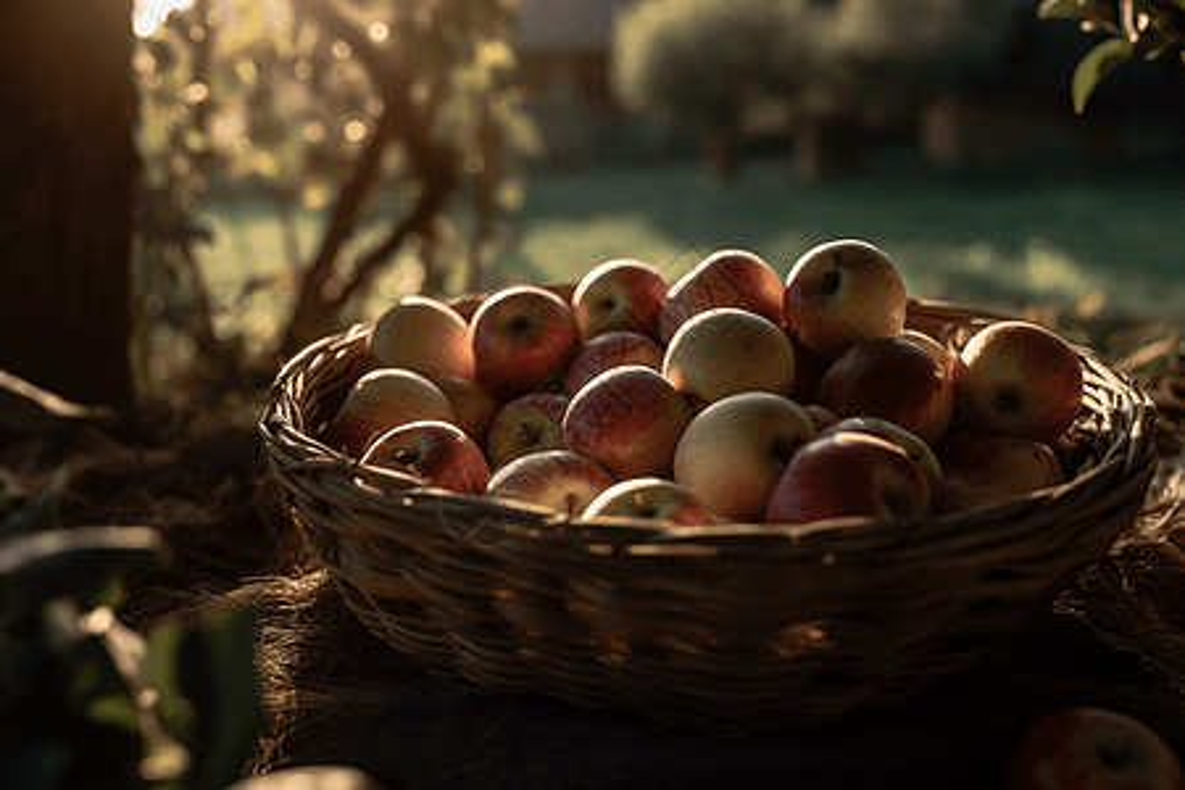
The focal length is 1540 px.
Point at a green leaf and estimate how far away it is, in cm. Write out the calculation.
Location: (1096, 69)
Edges: (1073, 98), (1123, 40)
Size in pixels = √((1123 − 1073)² + (98 − 40)²) = 77 px
True size ≈ 4.5 cm
Depth = focal length × true size ÷ size in pixels = 1540 × 4.5 ÷ 77 = 90.0 cm
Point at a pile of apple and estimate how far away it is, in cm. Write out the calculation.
Location: (714, 393)
Edges: (351, 393), (1078, 404)
Size in pixels = √((1078 − 351)² + (404 − 393)²) = 727 px
True size ≈ 38.9 cm
Depth = focal length × true size ÷ size in pixels = 1540 × 38.9 ÷ 727 = 82.4 cm
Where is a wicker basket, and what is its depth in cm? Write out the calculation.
Location: (701, 583)
Edges: (314, 551), (1096, 559)
Size in pixels = √((1096 − 314)² + (559 − 551)²) = 782 px
True size ≈ 32.9 cm
Depth = focal length × true size ÷ size in pixels = 1540 × 32.9 ÷ 782 = 64.8 cm
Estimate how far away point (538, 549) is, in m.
0.633
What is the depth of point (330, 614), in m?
0.812
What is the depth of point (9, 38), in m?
1.040
